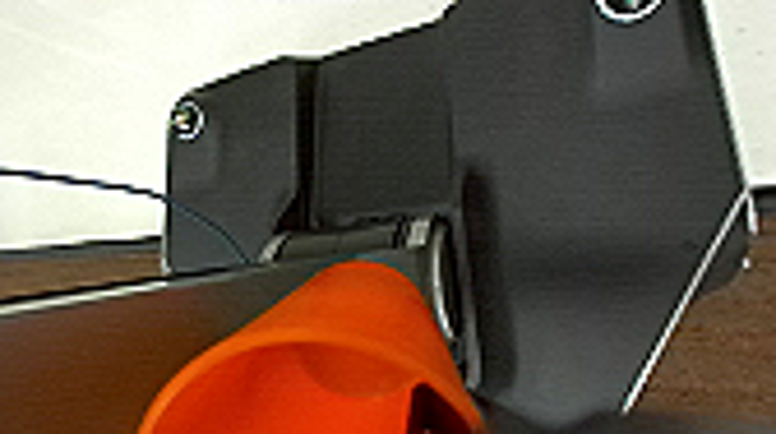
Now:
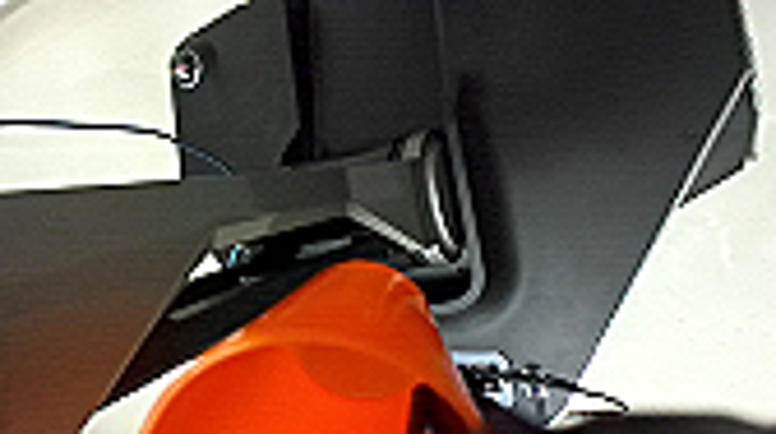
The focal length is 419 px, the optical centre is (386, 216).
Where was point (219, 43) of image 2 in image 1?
[224, 101]
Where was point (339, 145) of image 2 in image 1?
[336, 214]
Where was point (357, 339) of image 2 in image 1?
on the gripper
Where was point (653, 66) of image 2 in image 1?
[655, 178]
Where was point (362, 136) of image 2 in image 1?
[361, 208]
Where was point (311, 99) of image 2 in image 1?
[312, 165]
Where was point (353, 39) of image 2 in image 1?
[360, 112]
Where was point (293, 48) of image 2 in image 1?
[300, 115]
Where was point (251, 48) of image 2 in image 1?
[257, 109]
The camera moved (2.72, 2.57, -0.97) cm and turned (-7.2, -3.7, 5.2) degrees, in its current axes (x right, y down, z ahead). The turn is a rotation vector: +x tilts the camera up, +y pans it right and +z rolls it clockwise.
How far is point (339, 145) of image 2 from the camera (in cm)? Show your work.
In image 1: (336, 214)
Lens distortion: small
Without the rotation = (336, 214) rotated by (7.2, 3.7, -5.2) degrees = (361, 165)
Shift in x = 361 - 339 = 22 px
Pixels from centre = 361 - 386 = -25 px
Depth = (focal length * move right - pixels from centre * move ahead) / shift = (419 * 2.72 - (-25) * (-0.97)) / 22 = (1139.68 - 24.25) / 22 = 1115.43 / 22 = 50.7 cm
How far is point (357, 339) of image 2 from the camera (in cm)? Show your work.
In image 1: it moves with the camera, so can't triangulate
Depth: about 10.6 cm
